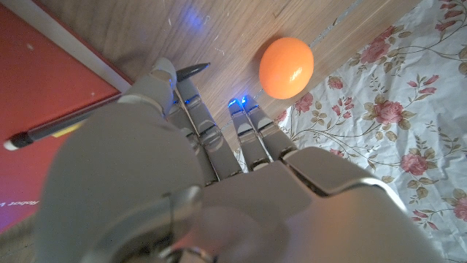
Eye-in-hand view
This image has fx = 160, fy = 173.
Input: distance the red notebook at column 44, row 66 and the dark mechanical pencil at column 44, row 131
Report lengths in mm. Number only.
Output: 55
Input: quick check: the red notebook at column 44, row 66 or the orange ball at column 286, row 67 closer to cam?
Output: red notebook
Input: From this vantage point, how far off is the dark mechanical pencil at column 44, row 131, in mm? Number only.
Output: 119
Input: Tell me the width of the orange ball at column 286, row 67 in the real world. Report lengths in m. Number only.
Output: 0.070
